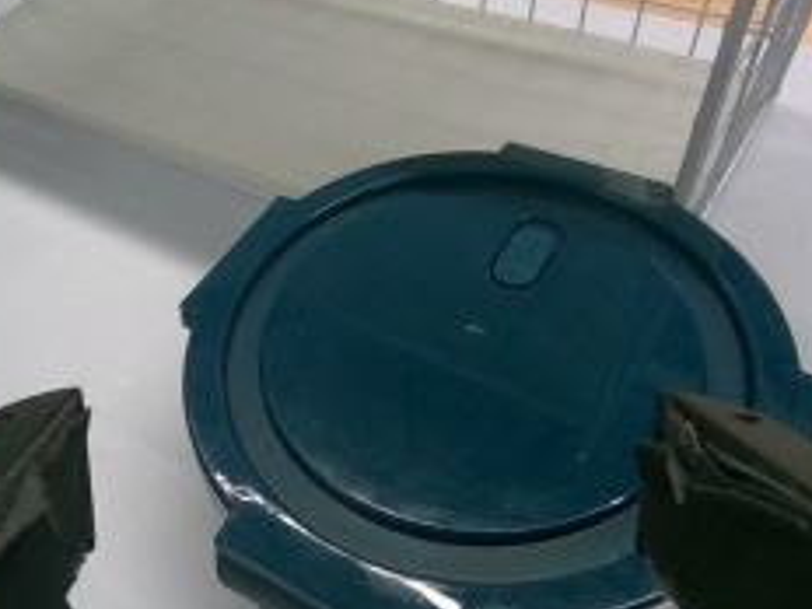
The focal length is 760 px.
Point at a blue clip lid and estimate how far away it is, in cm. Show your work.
Pixel: (453, 316)
Endpoints: (208, 471), (785, 324)
Span in pixels = √((785 − 208)² + (471 − 324)²) = 595 px
Actual span ≈ 14.2 cm
Depth = focal length × actual span ÷ span in pixels = 760 × 14.2 ÷ 595 = 18.1 cm
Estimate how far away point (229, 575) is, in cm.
17.4
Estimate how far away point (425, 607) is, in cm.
15.6
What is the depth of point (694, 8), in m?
0.337
